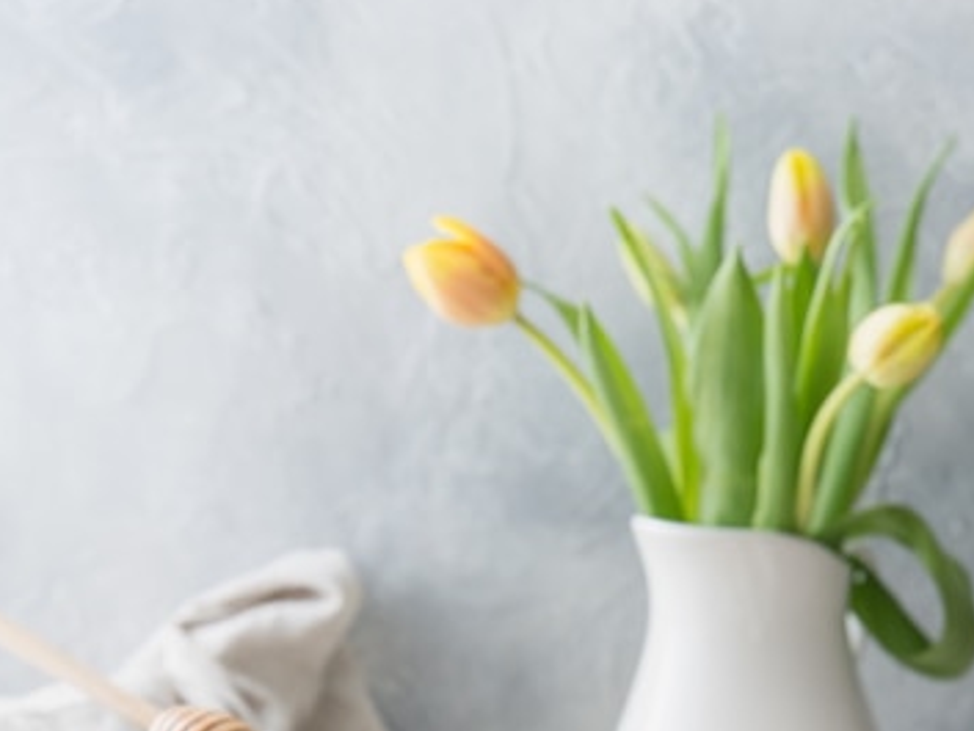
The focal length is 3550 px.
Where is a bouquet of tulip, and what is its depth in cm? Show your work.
Position in the image: (768, 365)
Endpoints: (437, 222), (972, 591)
Size in the image = sqrt((972 - 437)^2 + (591 - 222)^2) = 650 px
Physical size: about 25.1 cm
Distance = focal length * physical size / size in the image = 3550 * 25.1 / 650 = 137.1 cm
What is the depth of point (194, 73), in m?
1.519
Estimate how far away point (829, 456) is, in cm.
137.7
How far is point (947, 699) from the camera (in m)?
1.576
